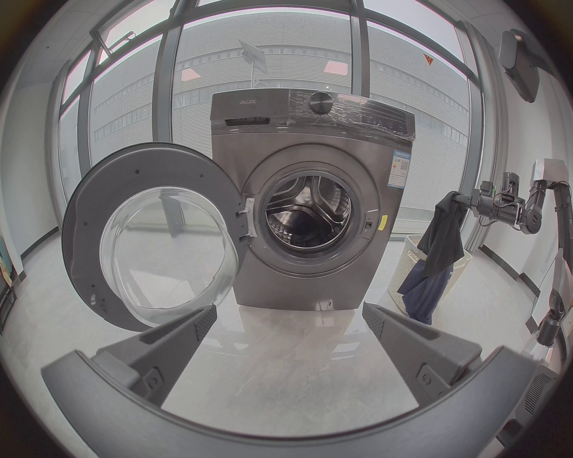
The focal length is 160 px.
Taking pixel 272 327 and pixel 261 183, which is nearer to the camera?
pixel 261 183

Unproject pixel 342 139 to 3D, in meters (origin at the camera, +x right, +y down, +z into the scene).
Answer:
(0.145, -0.231, 0.357)

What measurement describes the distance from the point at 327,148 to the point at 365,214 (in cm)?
23.6

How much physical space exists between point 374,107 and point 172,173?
503 millimetres

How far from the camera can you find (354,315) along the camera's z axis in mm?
654

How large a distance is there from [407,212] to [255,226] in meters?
1.510

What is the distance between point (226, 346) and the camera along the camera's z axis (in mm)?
503

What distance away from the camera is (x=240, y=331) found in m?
0.570

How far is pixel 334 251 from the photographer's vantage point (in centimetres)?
52.2

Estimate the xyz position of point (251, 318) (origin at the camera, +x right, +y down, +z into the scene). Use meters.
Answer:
(-0.160, 0.409, 0.632)

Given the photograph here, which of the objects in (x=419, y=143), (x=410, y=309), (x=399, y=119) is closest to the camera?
(x=399, y=119)

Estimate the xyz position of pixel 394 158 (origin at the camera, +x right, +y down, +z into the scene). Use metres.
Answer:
(0.309, -0.203, 0.367)

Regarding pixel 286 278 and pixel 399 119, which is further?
pixel 286 278

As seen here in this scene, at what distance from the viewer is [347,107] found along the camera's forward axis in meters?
0.317

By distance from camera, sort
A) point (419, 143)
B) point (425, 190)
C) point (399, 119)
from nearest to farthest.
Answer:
point (399, 119) → point (419, 143) → point (425, 190)

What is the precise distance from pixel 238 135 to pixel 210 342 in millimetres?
749

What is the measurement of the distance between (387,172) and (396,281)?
632 millimetres

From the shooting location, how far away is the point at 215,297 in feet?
1.108

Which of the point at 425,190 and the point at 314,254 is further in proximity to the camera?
the point at 425,190

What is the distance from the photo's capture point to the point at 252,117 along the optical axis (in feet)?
1.093

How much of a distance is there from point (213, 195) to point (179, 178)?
8.7cm

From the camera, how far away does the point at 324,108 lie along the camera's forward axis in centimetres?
31.3

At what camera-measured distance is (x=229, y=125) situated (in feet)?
1.152
